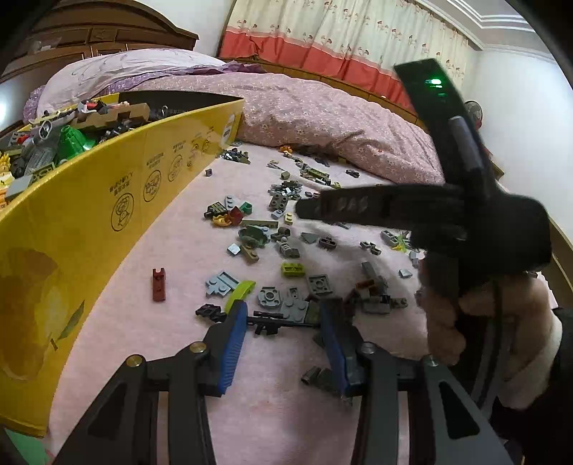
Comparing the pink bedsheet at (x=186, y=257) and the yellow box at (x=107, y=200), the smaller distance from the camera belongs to the yellow box.
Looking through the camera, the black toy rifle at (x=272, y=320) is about 12 cm away.
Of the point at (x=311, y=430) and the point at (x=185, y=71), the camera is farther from the point at (x=185, y=71).
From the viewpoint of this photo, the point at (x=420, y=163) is 42 cm away.
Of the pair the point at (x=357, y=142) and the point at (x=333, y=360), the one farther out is the point at (x=357, y=142).
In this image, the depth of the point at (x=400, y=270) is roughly 18 cm.
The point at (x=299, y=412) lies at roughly 9 cm from the camera.
